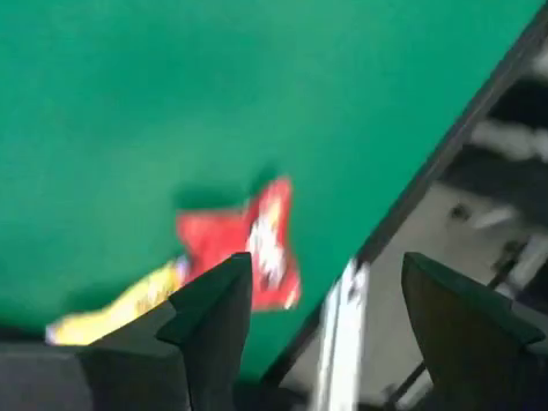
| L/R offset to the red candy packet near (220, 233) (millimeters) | left by 54 |
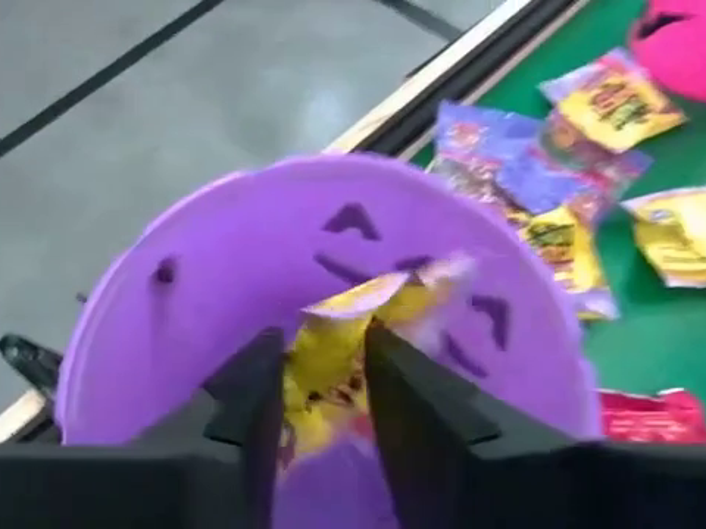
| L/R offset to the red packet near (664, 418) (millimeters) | right by 189 |
